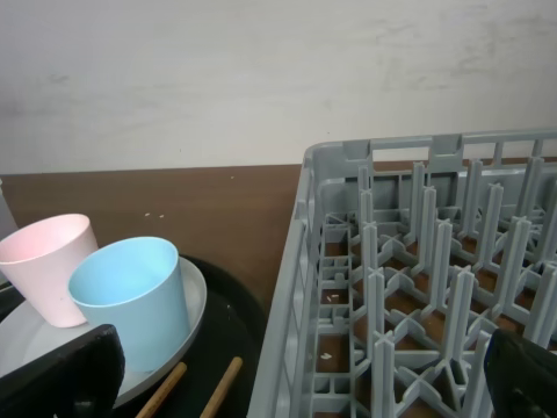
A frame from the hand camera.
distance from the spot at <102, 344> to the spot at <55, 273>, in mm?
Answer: About 271 mm apart.
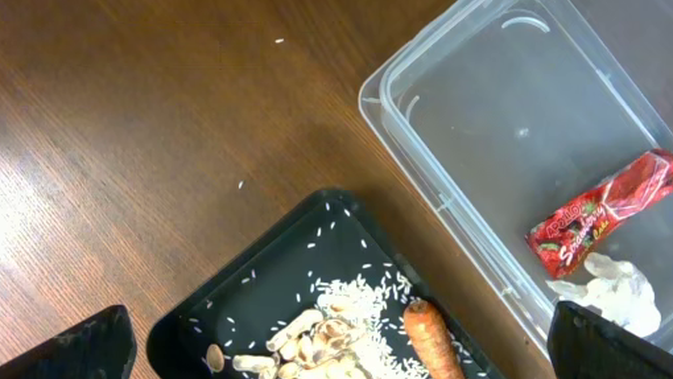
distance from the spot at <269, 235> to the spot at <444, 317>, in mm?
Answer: About 153 mm apart.
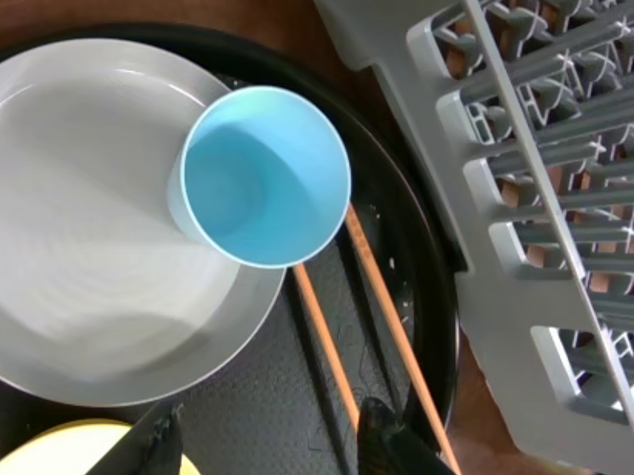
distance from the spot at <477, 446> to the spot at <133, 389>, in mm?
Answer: About 257 mm apart.
